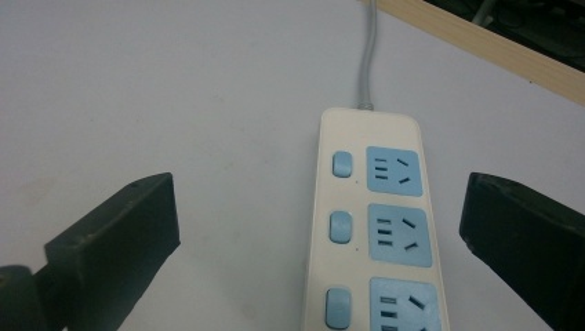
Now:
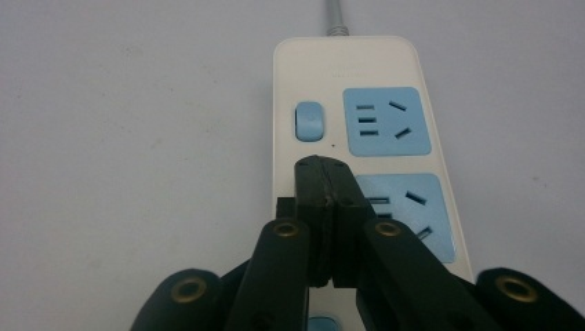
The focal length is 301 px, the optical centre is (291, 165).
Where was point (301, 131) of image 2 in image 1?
[336, 170]
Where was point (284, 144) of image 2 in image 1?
[324, 176]
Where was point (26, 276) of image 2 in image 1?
hidden
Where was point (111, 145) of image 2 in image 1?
[197, 162]
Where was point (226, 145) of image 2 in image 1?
[278, 174]
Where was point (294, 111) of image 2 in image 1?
[332, 156]
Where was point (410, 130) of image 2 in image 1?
[409, 179]
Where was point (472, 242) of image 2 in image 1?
[448, 265]
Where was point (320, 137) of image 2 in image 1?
[349, 175]
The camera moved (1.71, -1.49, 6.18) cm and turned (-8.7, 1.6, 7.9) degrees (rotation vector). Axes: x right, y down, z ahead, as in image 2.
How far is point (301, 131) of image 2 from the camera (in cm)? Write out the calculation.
In image 1: (336, 170)
Lens distortion: small
Corrected for the turn = (336, 170) rotated by (8.7, -1.6, -7.9) degrees = (325, 119)
Parallax in x = 325 - 301 = 24 px
Pixels from centre = 325 - 291 = 34 px
Depth = (focal length * move right - pixels from centre * move ahead) / parallax = (301 * 1.71 - 34 * 6.18) / 24 = (514.71 - 210.12) / 24 = 304.59 / 24 = 12.7 cm
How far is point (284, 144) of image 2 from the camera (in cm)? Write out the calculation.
In image 1: (324, 176)
Lens distortion: small
Corrected for the turn = (324, 176) rotated by (8.7, -1.6, -7.9) degrees = (314, 126)
Parallax in x = 314 - 284 = 30 px
Pixels from centre = 314 - 291 = 23 px
Depth = (focal length * move right - pixels from centre * move ahead) / parallax = (301 * 1.71 - 23 * 6.18) / 30 = (514.71 - 142.14) / 30 = 372.57 / 30 = 12.4 cm
